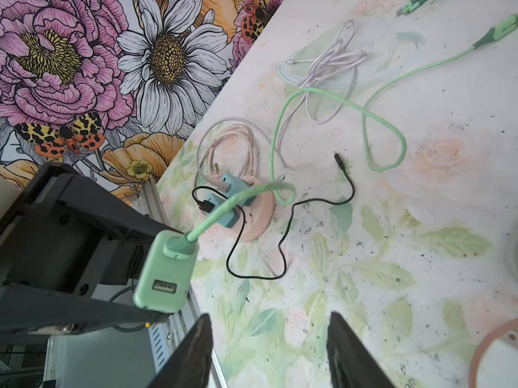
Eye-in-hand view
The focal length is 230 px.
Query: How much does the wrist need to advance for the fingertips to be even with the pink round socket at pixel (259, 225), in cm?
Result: about 23.4 centimetres
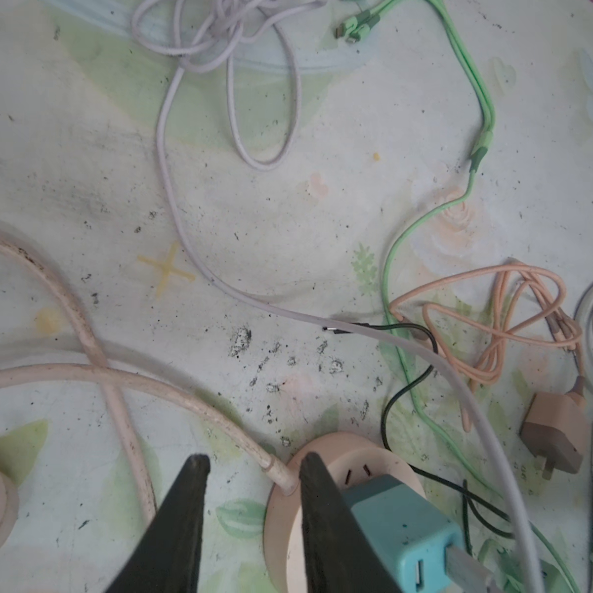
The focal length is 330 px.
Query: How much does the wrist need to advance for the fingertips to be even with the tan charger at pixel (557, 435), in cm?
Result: about 12.2 centimetres
